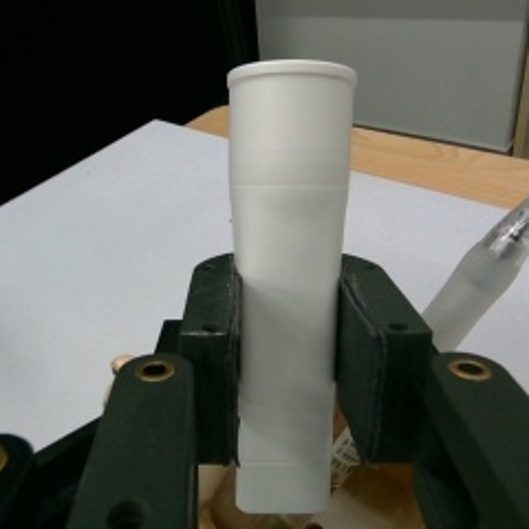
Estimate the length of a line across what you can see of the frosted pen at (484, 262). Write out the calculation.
Real size ≈ 1.1 cm
Opposite edges: (469, 249), (509, 284)
Size in the image = sqrt((509 - 469)^2 + (284 - 249)^2) = 53 px
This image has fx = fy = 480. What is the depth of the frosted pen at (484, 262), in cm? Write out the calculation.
Distance from the camera = focal length * real size / size in the image = 480 * 1.1 / 53 = 10.0 cm
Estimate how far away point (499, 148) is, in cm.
130.0
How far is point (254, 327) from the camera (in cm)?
8.8
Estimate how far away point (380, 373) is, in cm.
7.0
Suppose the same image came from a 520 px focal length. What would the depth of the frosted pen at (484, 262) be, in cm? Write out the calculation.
Distance from the camera = focal length * real size / size in the image = 520 * 1.1 / 53 = 10.8 cm
